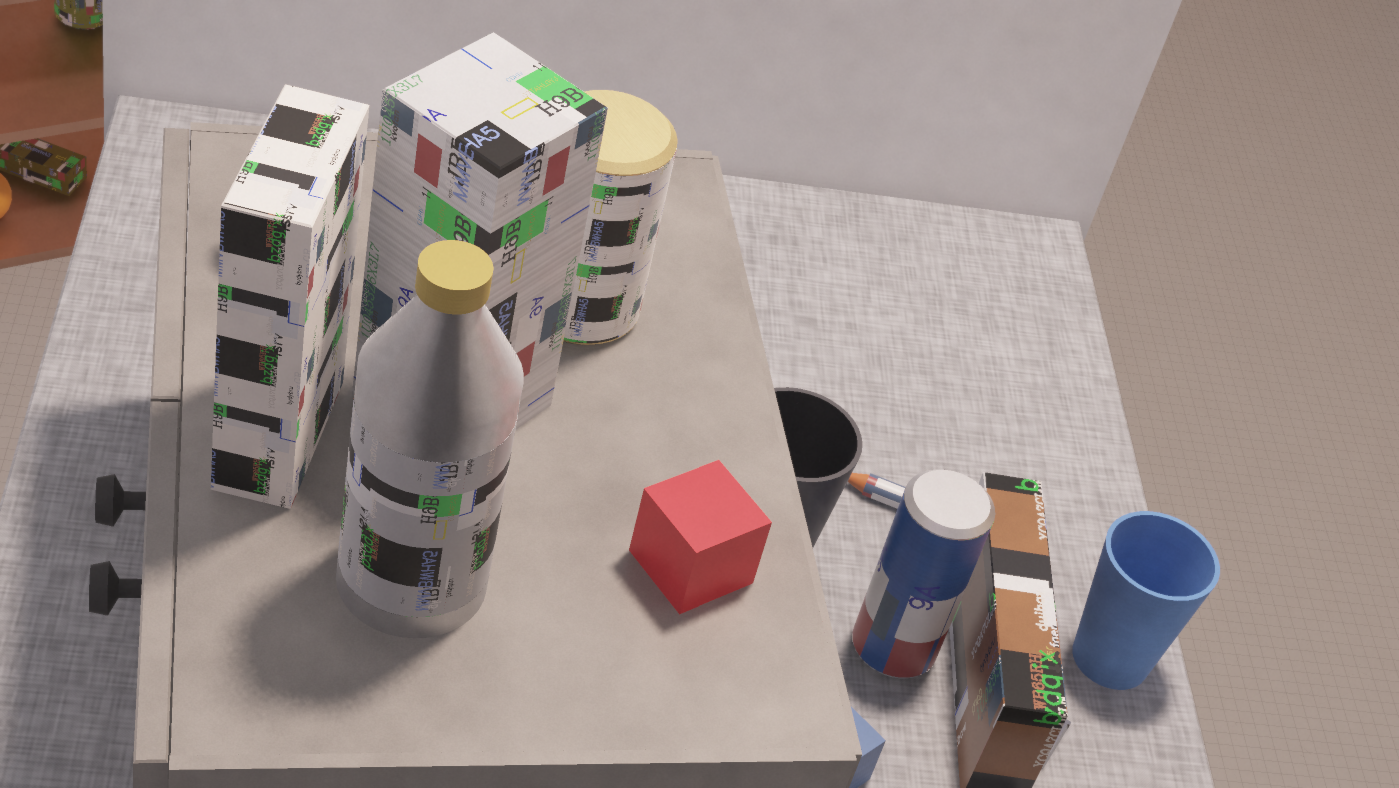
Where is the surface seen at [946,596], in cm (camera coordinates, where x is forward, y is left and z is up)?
(121.1, -14.2, -11.6)

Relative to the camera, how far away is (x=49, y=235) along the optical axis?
2.60 metres

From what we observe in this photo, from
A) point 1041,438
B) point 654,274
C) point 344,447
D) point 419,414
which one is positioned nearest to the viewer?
point 419,414

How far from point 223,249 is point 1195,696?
1777mm

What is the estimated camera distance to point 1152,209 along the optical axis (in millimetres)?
3097

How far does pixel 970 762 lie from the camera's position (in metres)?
1.20

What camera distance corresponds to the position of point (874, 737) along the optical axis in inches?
46.56

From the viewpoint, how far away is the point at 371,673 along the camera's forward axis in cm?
93.0

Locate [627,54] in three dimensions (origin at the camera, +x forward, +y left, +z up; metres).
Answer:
(1.509, 0.052, 0.242)

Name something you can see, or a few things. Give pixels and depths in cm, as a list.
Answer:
- box (285, 293): 89.7 cm

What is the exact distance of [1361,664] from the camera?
8.262ft

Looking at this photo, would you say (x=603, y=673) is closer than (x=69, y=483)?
Yes

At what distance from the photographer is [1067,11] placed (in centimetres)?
149.3

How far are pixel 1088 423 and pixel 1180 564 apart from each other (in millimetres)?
205

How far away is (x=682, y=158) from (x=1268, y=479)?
1681 mm

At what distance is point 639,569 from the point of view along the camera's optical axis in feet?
3.29

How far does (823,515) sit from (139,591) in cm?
40.3

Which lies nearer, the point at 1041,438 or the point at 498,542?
the point at 498,542
